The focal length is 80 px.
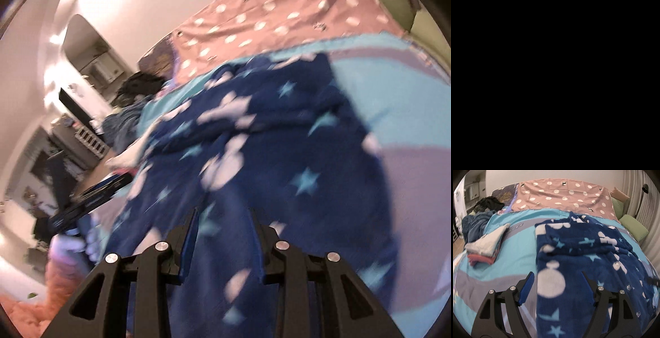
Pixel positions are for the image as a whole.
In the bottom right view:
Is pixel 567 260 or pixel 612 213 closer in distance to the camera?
pixel 567 260

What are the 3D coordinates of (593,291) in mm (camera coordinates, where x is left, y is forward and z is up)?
(-37, 69, -41)

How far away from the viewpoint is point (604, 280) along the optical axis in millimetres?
156

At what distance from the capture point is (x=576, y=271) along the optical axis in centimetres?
16.7

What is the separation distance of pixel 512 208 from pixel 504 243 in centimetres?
64.8

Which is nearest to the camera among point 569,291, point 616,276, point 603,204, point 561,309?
point 561,309

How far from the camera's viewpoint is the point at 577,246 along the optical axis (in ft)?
0.656

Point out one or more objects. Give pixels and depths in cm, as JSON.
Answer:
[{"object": "dark blue fleece garment", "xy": [577, 250], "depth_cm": 20.1}, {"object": "pink dotted cover", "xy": [563, 198], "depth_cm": 81.9}]

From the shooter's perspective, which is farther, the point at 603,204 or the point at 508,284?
the point at 603,204

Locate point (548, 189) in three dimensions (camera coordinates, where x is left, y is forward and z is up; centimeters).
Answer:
(10.6, 81.8, 83.2)

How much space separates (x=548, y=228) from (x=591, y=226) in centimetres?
15.8

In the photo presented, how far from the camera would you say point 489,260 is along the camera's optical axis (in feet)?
0.863

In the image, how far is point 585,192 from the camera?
84.6 centimetres

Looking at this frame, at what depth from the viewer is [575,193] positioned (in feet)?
2.779

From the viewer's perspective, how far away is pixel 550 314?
10.1cm

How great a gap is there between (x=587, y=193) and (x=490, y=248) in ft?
4.100

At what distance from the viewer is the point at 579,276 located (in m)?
0.159

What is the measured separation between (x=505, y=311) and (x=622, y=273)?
1.012ft
